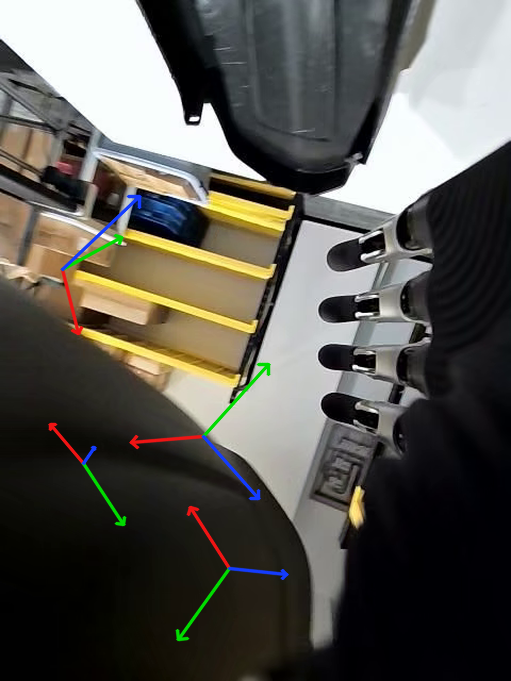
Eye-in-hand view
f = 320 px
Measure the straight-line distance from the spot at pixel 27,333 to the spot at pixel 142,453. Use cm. 3.8
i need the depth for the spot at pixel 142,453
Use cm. 8.0
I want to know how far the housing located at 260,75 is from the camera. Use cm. 23.0
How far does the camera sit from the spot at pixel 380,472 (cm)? 8.2
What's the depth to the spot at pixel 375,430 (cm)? 13.2
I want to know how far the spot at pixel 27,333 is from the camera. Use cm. 7.3
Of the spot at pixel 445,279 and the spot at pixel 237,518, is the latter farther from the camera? yes
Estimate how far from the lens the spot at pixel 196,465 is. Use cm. 9.1
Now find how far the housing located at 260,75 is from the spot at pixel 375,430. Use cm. 25.3
